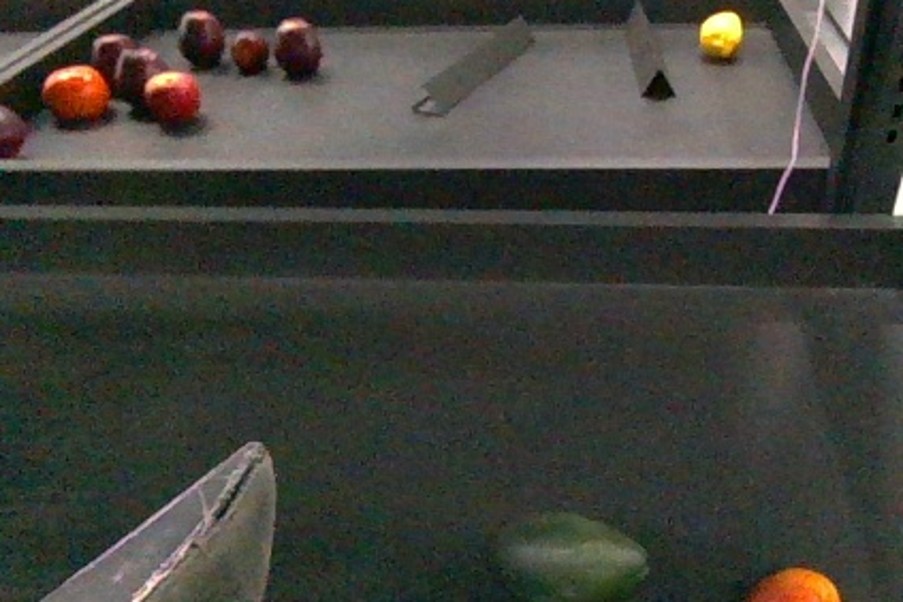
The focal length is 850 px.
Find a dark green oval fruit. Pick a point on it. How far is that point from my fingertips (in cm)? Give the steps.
Where the fingertips would meet: pixel (620, 481), depth ≈ 10.0 cm
Dark green oval fruit: pixel (560, 558), depth ≈ 52.5 cm
Forward = object depth − fingertip depth = 52.5 − 10.0 = 42.5 cm
Right of the fingertips ≈ -0.3 cm
Down from the fingertips ≈ 14.3 cm
Distance = √(forward² + right² + down²) = √(42.5² + (-0.3)² + 14.3²) = 44.8 cm
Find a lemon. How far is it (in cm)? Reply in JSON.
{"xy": [720, 33], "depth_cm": 137.8}
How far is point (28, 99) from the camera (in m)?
1.27
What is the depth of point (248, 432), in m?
0.69
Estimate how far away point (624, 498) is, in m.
0.62
